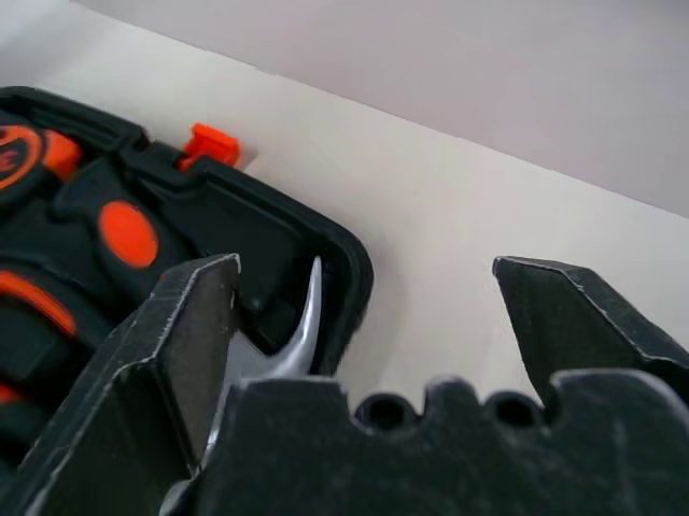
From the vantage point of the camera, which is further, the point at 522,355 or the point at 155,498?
the point at 522,355

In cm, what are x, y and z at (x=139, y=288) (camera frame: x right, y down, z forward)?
(-7.9, 1.3, 17.0)

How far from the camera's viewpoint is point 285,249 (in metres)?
0.175

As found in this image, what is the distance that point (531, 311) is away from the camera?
88mm

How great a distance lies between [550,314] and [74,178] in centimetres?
20.8

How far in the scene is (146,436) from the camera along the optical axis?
0.202ft

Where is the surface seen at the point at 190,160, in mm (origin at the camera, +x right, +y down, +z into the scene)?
(-71, -46, 205)

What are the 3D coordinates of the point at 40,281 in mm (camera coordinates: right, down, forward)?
(-124, 11, 177)

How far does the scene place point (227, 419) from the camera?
5.2 cm

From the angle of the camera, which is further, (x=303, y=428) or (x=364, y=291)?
(x=364, y=291)

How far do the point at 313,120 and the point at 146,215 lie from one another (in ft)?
0.310

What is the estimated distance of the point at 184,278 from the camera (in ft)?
0.251

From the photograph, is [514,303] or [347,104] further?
[347,104]

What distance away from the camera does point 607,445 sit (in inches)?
1.91

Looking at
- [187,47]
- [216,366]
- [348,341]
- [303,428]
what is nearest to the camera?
[303,428]

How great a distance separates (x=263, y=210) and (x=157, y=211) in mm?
49

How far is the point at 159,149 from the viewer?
0.208 meters

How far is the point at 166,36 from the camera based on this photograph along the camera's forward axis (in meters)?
0.269

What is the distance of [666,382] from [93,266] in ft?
0.632

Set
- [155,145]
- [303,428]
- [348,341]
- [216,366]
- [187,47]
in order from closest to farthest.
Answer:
[303,428]
[216,366]
[348,341]
[155,145]
[187,47]

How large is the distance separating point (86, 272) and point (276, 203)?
8.5cm

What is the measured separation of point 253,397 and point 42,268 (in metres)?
0.171

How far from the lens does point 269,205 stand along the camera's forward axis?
181 millimetres
